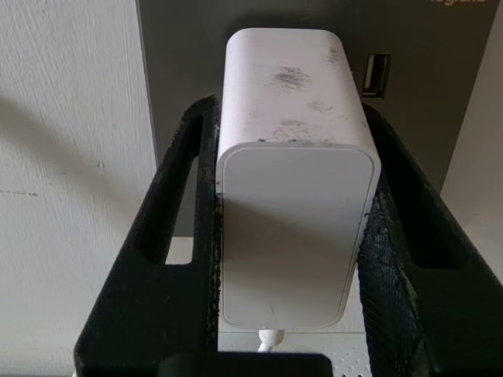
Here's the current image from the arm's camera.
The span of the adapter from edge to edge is 3 centimetres.
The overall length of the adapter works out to 7 centimetres.
